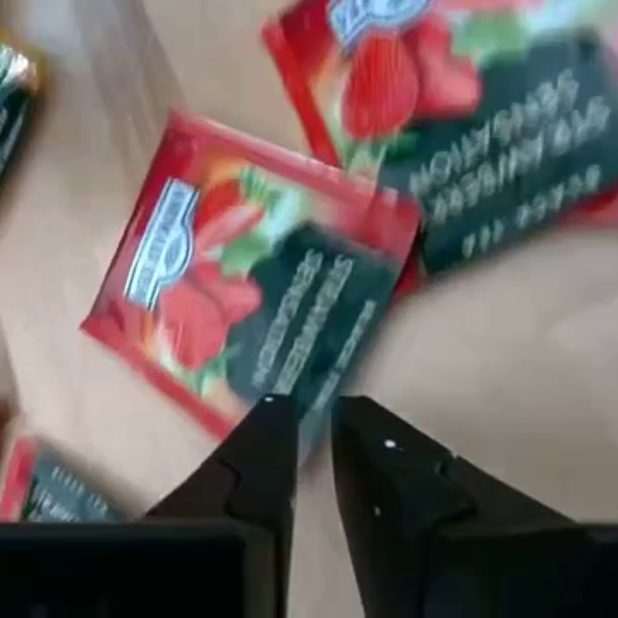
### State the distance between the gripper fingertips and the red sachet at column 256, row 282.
The red sachet at column 256, row 282 is 36 millimeters away.

